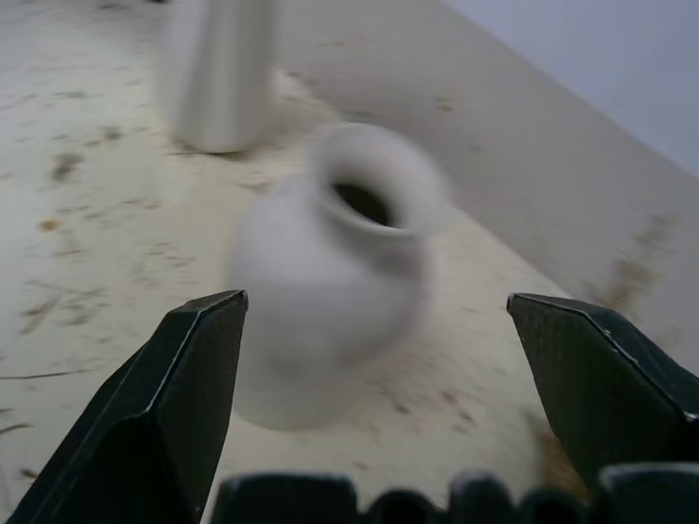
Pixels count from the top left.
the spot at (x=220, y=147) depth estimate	288 mm.
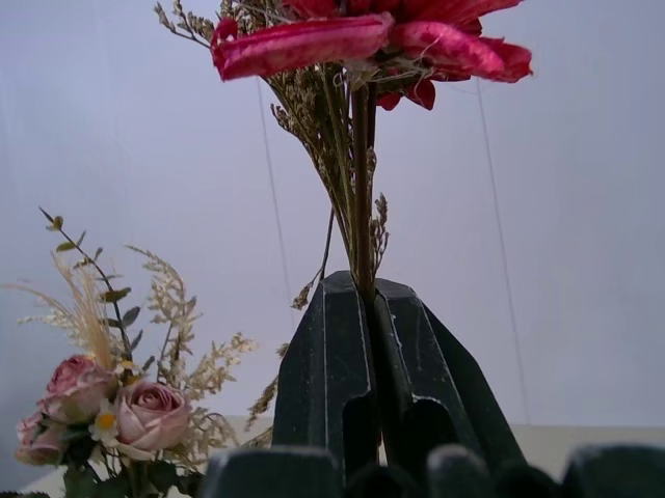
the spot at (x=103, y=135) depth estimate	863 mm.
